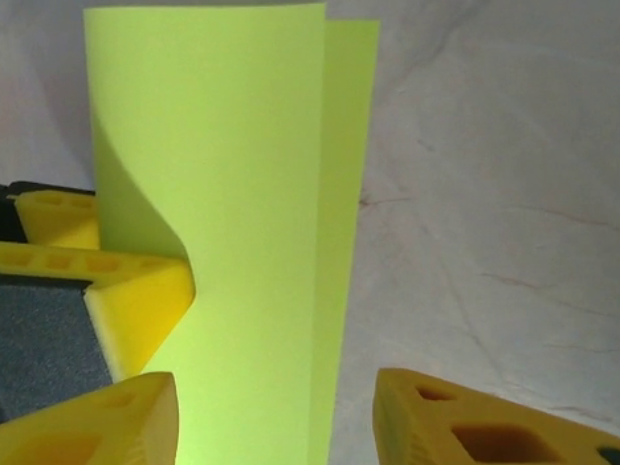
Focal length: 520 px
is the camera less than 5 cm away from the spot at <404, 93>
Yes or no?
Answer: No.
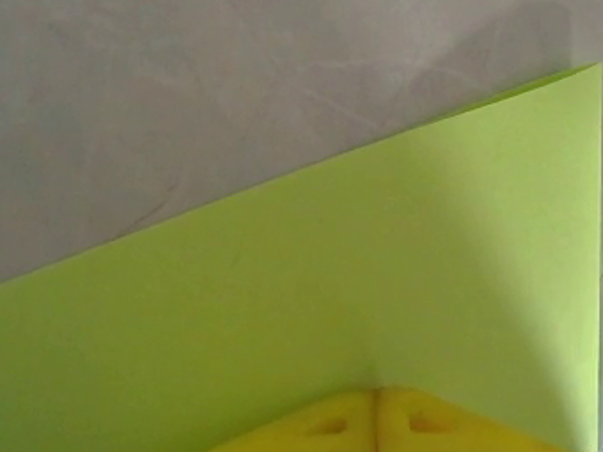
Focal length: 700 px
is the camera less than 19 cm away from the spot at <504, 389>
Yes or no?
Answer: Yes.
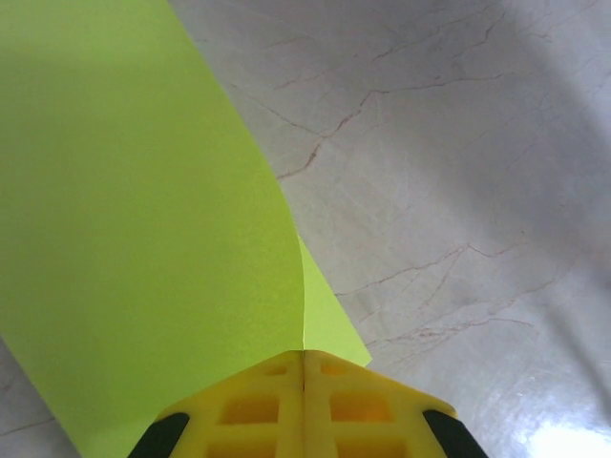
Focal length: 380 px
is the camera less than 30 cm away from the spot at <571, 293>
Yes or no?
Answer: Yes.
